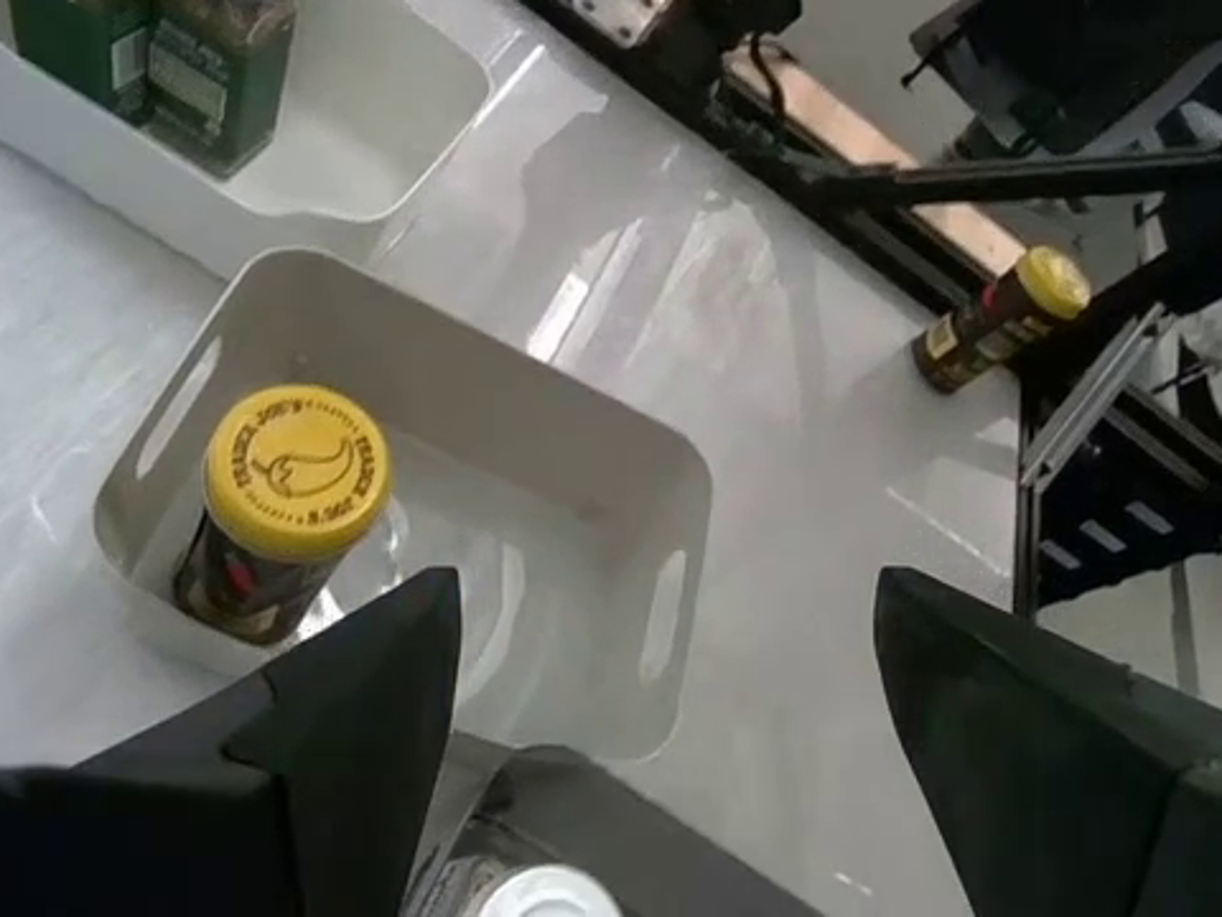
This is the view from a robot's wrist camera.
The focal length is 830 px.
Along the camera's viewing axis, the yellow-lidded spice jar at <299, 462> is 22.6 centimeters out.
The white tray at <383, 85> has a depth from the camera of 40.5 centimeters.
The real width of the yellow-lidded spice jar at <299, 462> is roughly 4.2 centimeters.
